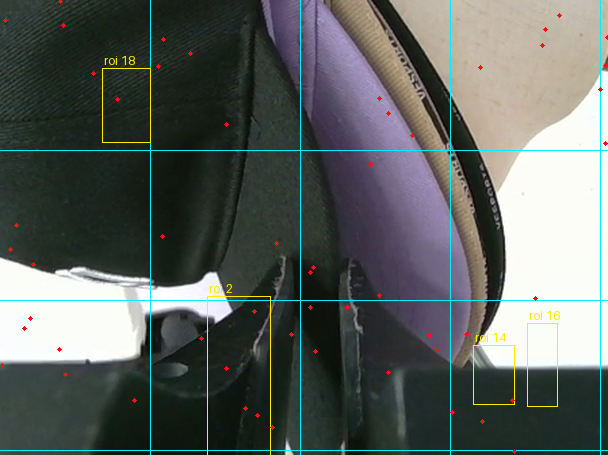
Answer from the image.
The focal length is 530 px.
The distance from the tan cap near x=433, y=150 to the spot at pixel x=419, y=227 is 22 mm.
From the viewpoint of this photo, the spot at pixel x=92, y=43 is 133 mm away.
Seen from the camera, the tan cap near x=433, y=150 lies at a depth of 138 mm.
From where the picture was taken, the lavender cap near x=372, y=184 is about 145 mm away.
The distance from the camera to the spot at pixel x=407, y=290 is 156 mm.
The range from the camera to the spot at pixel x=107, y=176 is 153 mm.
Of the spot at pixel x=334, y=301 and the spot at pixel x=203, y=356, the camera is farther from the spot at pixel x=334, y=301.
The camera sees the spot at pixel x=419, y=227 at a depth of 145 mm.
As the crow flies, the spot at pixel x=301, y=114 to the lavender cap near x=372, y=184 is 28 mm.
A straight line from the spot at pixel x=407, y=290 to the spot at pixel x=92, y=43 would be 107 mm long.
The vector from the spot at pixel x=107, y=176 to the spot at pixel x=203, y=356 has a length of 91 mm.
